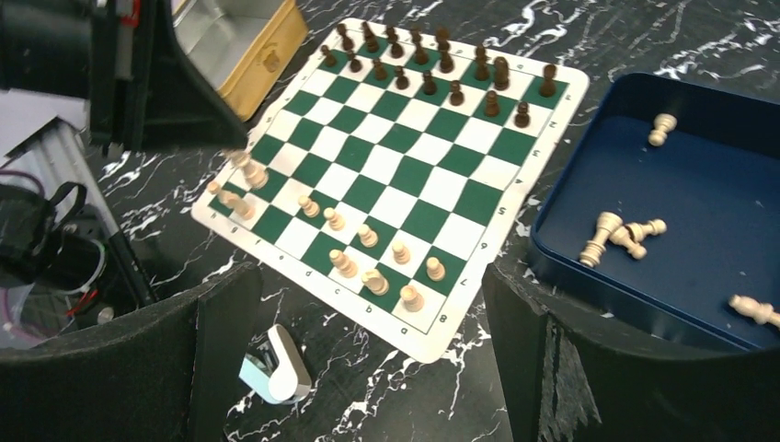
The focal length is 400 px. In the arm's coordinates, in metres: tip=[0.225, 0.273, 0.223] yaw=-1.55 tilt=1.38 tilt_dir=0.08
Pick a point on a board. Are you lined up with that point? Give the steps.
Board: at (423, 169)
Where the gripper would land if lowered straight down: (446, 362)
Offset right in the image ~ -0.008 m
Offset up in the image ~ 0.187 m
Image right, in the arm's axes = (cos(yaw), sin(yaw)) = (cos(-1.55), sin(-1.55)) = (0.021, -1.000)
Image up, in the arm's axes = (-sin(yaw), cos(yaw)) = (1.000, 0.021)
Move = offset right * image right + offset up * image up = -0.008 * (0.021, -1.000) + 0.187 * (1.000, 0.021) = (0.187, 0.012) m
New position = tip + move = (0.225, 0.273) + (0.187, 0.012) = (0.412, 0.285) m
Length of the move = sqrt(0.187**2 + 0.012**2) = 0.187 m
Lined up (within 0.02 m)? 0.187 >= 0.02, so no
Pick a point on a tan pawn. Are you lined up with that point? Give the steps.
Tan pawn: at (345, 264)
Where the gripper would land if lowered straight down: (446, 362)
Offset right in the image ~ -0.079 m
Offset up in the image ~ 0.084 m
Image right, in the arm's axes = (cos(yaw), sin(yaw)) = (cos(-1.55), sin(-1.55)) = (0.021, -1.000)
Image up, in the arm's axes = (-sin(yaw), cos(yaw)) = (1.000, 0.021)
Move = offset right * image right + offset up * image up = -0.079 * (0.021, -1.000) + 0.084 * (1.000, 0.021) = (0.082, 0.081) m
New position = tip + move = (0.225, 0.273) + (0.082, 0.081) = (0.307, 0.354) m
Length of the move = sqrt(0.082**2 + 0.081**2) = 0.115 m
Lined up (within 0.02 m)? 0.115 >= 0.02, so no
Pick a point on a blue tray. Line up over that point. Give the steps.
Blue tray: at (700, 181)
Where the gripper would land if lowered straight down: (446, 362)
Offset right in the image ~ 0.227 m
Offset up in the image ~ 0.133 m
Image right, in the arm's axes = (cos(yaw), sin(yaw)) = (cos(-1.55), sin(-1.55)) = (0.021, -1.000)
Image up, in the arm's axes = (-sin(yaw), cos(yaw)) = (1.000, 0.021)
Move = offset right * image right + offset up * image up = 0.227 * (0.021, -1.000) + 0.133 * (1.000, 0.021) = (0.138, -0.224) m
New position = tip + move = (0.225, 0.273) + (0.138, -0.224) = (0.363, 0.049) m
Length of the move = sqrt(0.138**2 + (-0.224)**2) = 0.263 m
Lined up already (within 0.02 m)? 0.263 >= 0.02, so no
